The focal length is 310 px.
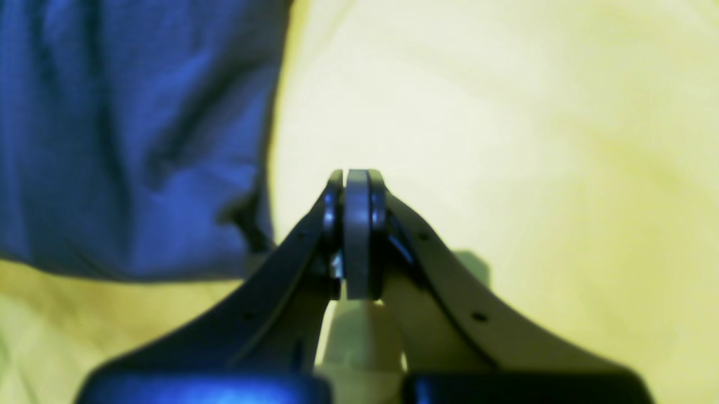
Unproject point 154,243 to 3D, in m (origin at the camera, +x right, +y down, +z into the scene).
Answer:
(-0.109, 0.022, 0.163)

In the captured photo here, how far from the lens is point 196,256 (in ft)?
0.524

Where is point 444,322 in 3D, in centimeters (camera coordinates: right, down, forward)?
(1.6, 2.4, 6.1)

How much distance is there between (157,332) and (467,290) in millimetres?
172

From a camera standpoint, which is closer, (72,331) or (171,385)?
(171,385)

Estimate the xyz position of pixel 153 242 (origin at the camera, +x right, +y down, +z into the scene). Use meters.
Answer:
(-0.110, 0.021, 0.163)

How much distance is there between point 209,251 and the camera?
15.9 cm

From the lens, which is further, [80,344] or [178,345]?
[80,344]

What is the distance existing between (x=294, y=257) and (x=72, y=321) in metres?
0.178

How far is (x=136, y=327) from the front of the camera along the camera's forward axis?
165 mm

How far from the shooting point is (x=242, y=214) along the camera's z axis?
6.38 inches

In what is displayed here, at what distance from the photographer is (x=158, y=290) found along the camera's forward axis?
16.6 cm

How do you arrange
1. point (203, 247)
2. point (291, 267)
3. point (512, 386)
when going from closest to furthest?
point (512, 386)
point (291, 267)
point (203, 247)

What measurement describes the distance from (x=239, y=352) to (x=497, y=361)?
1.59 inches

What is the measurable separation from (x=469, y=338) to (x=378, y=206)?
0.047 meters

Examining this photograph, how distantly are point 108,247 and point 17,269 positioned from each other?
6.6 cm

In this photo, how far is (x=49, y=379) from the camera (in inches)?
6.50

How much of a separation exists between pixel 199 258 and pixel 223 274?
15mm

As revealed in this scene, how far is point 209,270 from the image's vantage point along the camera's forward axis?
161 mm

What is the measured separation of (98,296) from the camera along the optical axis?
0.550ft

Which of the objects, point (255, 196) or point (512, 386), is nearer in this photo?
point (512, 386)

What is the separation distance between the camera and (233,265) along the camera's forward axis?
0.522 feet

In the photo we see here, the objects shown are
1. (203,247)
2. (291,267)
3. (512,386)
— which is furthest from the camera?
(203,247)
